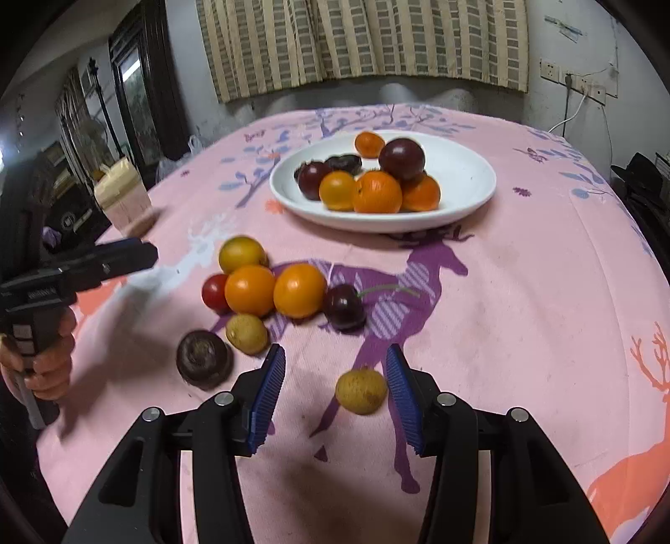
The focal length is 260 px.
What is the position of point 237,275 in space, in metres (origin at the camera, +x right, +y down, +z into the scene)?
(-0.069, -0.006, 0.171)

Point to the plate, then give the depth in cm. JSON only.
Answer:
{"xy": [472, 166], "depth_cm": 26.6}

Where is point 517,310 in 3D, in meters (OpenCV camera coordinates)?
(0.127, 0.018, 0.148)

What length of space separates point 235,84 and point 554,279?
1433mm

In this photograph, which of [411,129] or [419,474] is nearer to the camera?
[419,474]

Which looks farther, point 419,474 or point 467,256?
point 467,256

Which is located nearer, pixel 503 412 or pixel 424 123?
pixel 503 412

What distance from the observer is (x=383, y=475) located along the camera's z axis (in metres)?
0.102

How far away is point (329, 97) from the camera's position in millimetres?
937

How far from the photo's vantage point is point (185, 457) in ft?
0.374

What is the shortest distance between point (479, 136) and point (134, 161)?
2167 millimetres

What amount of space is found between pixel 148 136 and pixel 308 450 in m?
1.920

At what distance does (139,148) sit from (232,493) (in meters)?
2.092

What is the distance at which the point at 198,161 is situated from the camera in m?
0.489

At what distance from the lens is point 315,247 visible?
220 mm

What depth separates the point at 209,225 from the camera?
0.941 feet

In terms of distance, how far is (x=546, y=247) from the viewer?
0.584 ft

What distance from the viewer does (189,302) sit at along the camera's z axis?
20.7 centimetres
